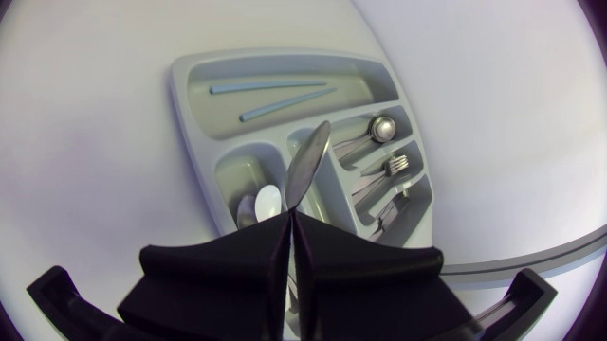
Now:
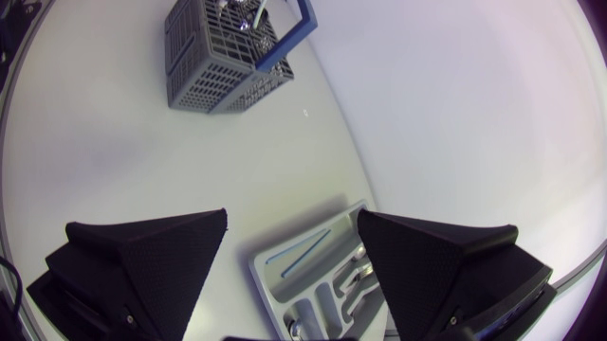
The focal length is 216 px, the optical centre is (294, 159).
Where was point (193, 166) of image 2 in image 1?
[134, 1]
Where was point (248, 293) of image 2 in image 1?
[171, 131]
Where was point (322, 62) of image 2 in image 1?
out of view
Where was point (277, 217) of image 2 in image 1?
[240, 48]
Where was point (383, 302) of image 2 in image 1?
[425, 210]
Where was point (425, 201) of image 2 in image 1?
[464, 89]
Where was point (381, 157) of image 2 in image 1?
[403, 40]
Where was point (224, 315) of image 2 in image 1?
[122, 160]
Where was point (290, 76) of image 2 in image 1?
out of view
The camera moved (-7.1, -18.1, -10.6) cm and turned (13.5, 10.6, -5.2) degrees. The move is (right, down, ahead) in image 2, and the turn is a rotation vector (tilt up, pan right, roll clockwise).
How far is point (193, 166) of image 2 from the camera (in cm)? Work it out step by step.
Match in image 1: (134, 1)
Lens distortion: too large to triangulate
Depth by eye ~ 26.1 cm
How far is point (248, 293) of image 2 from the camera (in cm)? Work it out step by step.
Match in image 1: (171, 131)
Lens distortion: too large to triangulate
Depth by eye ~ 25.0 cm
